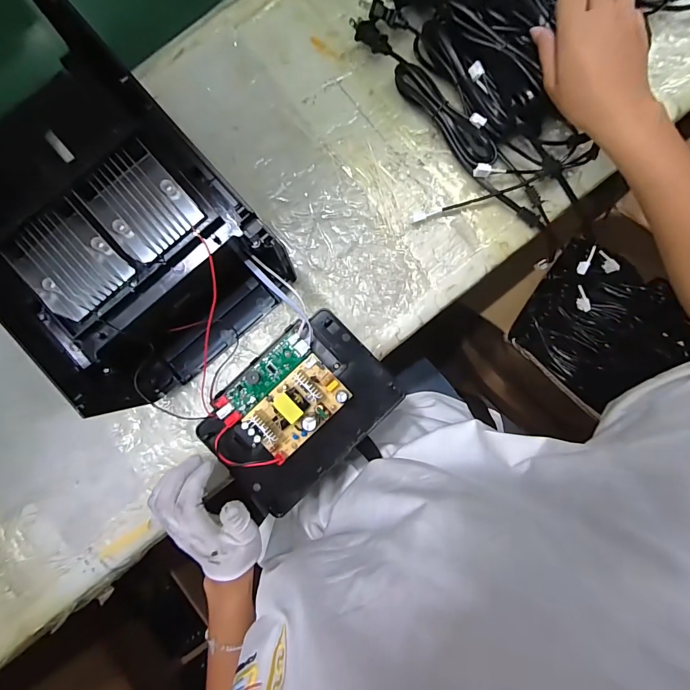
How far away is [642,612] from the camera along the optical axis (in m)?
0.187

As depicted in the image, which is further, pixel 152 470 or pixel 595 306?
pixel 595 306

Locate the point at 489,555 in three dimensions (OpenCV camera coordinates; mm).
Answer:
(92, 133, 245)

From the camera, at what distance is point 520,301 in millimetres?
716

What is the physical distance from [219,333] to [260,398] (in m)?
0.086

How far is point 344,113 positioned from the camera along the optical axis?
16.87 inches

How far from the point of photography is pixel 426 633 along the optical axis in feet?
0.746

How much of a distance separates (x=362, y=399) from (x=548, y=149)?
345mm

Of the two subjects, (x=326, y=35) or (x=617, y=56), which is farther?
(x=326, y=35)

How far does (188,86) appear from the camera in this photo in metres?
0.420

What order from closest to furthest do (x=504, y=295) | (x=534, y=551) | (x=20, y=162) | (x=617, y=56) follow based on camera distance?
1. (x=534, y=551)
2. (x=617, y=56)
3. (x=20, y=162)
4. (x=504, y=295)

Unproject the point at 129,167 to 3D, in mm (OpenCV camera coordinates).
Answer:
(-172, -142, 309)

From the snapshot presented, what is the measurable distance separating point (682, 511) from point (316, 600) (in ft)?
0.797

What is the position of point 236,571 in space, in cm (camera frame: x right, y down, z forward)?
(-10.6, 22.1, 37.7)

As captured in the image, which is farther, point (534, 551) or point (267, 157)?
point (267, 157)

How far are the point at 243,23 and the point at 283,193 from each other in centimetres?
19.9

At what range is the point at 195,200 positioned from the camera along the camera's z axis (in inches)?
12.67

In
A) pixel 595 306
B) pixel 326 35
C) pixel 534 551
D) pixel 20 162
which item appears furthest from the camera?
pixel 595 306

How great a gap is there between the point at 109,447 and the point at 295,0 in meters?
0.532

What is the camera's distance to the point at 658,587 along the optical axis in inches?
7.60

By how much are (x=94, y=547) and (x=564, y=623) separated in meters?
0.438

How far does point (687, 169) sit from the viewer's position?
0.305m

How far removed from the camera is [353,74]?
431 millimetres
